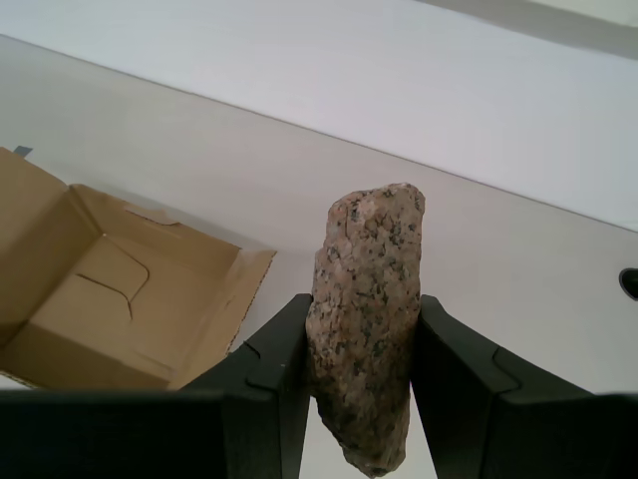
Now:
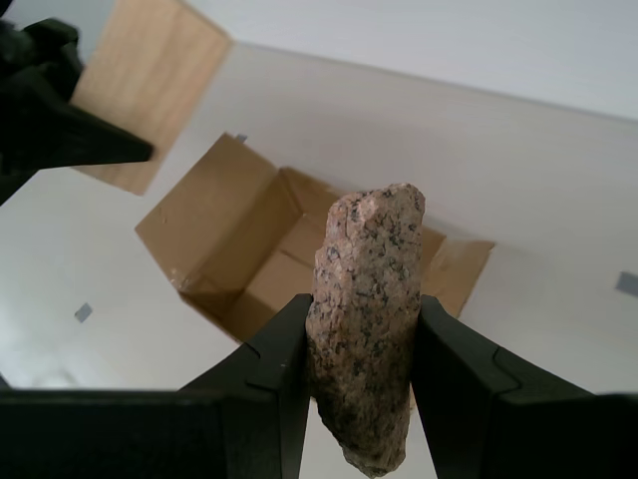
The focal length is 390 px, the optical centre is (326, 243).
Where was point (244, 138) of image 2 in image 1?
[28, 150]
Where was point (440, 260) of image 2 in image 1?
[235, 270]
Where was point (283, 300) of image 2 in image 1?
[79, 327]
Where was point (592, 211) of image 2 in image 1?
hidden
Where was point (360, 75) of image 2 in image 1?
[167, 96]
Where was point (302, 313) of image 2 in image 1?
on the gripper
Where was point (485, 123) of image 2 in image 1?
[283, 150]
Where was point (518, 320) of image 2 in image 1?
hidden
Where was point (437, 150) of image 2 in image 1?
[241, 172]
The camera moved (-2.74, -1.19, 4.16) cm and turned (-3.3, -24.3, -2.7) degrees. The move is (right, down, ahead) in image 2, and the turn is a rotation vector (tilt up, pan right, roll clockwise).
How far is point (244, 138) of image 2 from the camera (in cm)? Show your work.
Same point in image 1: (28, 150)
Lens distortion: small
Without the rotation = (28, 150) rotated by (3.3, 24.3, 2.7) degrees = (237, 137)
Disparity in x = 237 - 244 = -7 px, too small to triangulate
Estimated depth: about 68.7 cm
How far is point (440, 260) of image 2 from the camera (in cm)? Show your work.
Same point in image 1: (235, 270)
Lens distortion: small
Without the rotation = (235, 270) rotated by (3.3, 24.3, 2.7) degrees = (402, 247)
Disparity in x = 402 - 440 = -38 px
Pixels from centre = 402 - 326 = 76 px
Depth = (focal length * move right - pixels from centre * move ahead) / disparity = (390 * (-2.74) - 76 * 4.16) / (-38) = (-1068.6 - 316.16) / (-38) = -1384.76 / (-38) = 36.4 cm
